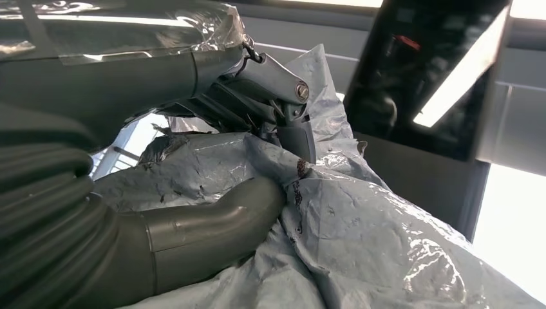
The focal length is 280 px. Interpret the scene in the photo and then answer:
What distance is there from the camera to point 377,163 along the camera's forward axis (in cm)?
33.8

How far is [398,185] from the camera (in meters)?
0.321
